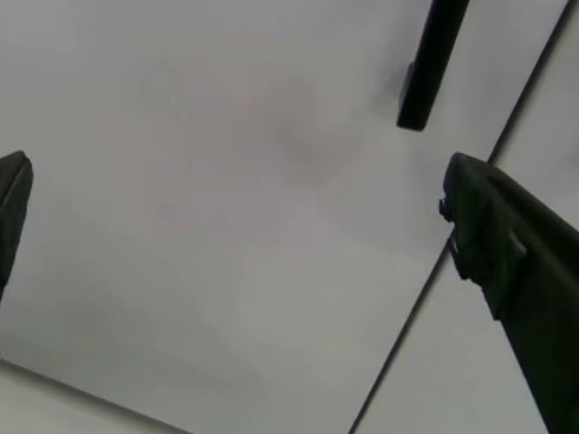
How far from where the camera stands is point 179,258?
364mm

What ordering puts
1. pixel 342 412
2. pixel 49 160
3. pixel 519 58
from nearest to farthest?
1. pixel 519 58
2. pixel 49 160
3. pixel 342 412

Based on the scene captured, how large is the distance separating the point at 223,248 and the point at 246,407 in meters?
0.221

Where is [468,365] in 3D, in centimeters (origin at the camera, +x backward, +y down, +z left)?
(-36.6, 9.1, -10.8)

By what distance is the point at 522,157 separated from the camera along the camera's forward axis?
0.245 metres

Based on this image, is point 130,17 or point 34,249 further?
point 34,249

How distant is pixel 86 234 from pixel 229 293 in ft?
0.355

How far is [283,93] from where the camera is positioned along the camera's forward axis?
0.247m

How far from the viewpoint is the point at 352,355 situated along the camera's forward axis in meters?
0.393

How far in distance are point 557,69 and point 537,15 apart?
2.4cm

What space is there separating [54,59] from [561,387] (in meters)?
0.253

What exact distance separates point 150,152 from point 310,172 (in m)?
0.088

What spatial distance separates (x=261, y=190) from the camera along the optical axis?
29.7 cm

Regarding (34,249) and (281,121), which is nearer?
(281,121)

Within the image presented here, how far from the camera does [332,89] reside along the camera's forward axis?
0.240 meters

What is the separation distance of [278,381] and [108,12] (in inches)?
12.55

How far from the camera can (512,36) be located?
20.8cm

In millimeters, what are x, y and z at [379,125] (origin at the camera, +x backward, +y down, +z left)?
(-249, -41, -38)

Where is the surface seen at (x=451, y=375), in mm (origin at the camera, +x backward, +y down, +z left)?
(-378, 101, -101)

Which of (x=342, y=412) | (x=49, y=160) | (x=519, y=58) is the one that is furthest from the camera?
(x=342, y=412)

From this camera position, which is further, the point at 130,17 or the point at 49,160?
the point at 49,160

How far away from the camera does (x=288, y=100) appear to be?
248 millimetres

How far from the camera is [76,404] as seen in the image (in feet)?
2.008
